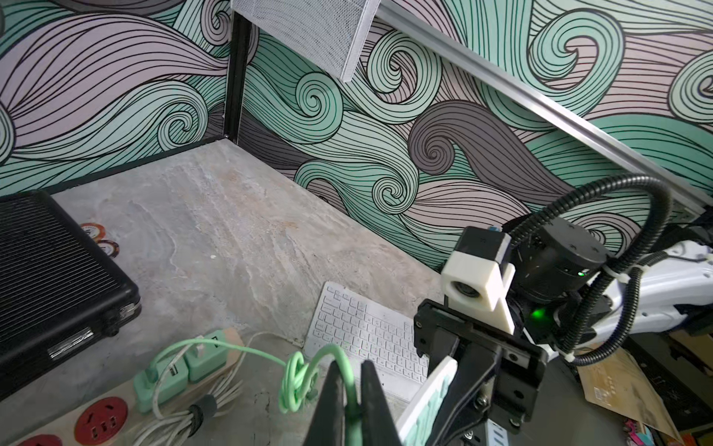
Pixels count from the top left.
<question>what is distance of pixel x=210, y=206 to the camera
In mm, please. A rough figure will do.</question>
<answer>514 millimeters</answer>
<question>Do you think pixel x=583, y=279 or pixel x=243, y=58 is closer to the camera?</question>
<answer>pixel x=583, y=279</answer>
<question>How far back from the lens is pixel x=263, y=273 (mm)? A rough figure will do.</question>
<answer>459 millimeters</answer>
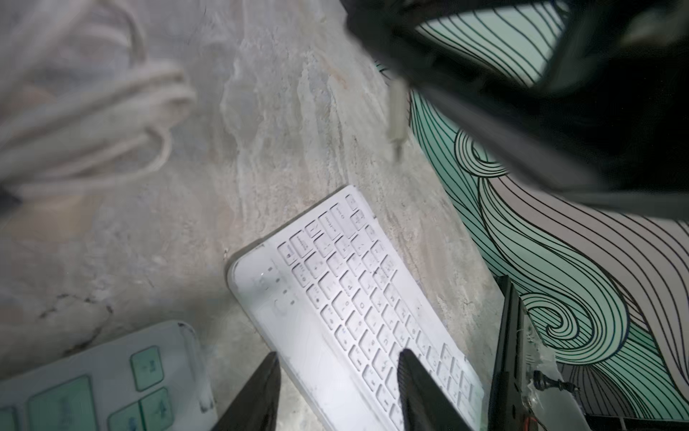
<question>what is distance of pixel x=142, y=203 to the camera
In mm, please. A rough figure will do.</question>
<answer>124 millimeters</answer>
<question>Do you think pixel x=341, y=415 or pixel x=153, y=344 is closer to the camera?</question>
<answer>pixel x=153, y=344</answer>
<question>How far back from the lens is pixel x=387, y=232 (mm)? A rough figure will do.</question>
<answer>257 millimeters</answer>
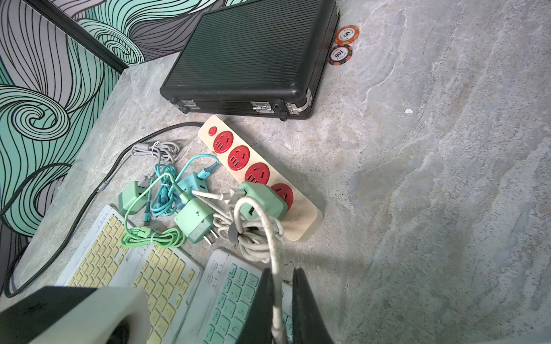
<question>what is distance of pixel x=240, y=35 to the camera
In mm, please. A rough figure will do.</question>
<answer>336 millimeters</answer>
<question>Do you think pixel x=273, y=104 or pixel x=447, y=269 is closer to the camera?</question>
<answer>pixel x=447, y=269</answer>
<question>How far back from the lens is pixel x=330, y=110 (mm)? A rough figure will do.</question>
<answer>290 millimeters</answer>
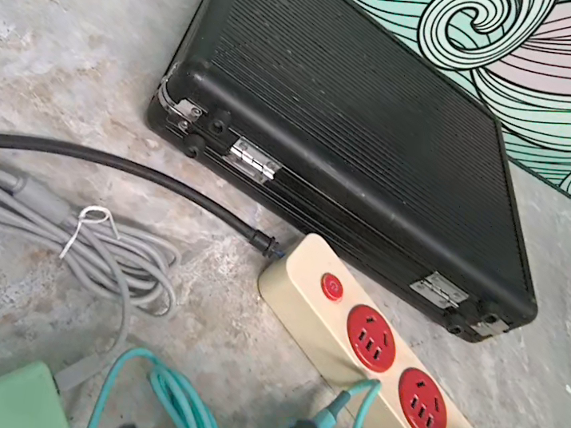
<question>what is distance of pixel x=381, y=97 to the camera
In mm, please. A rough figure will do.</question>
<answer>418 millimeters</answer>
<question>Do you think pixel x=509, y=196 or pixel x=312, y=165 is closer to the camera?</question>
<answer>pixel x=312, y=165</answer>
<question>How far back from the lens is pixel x=59, y=221 (mm)? A rough figure will do.</question>
<answer>253 millimeters</answer>
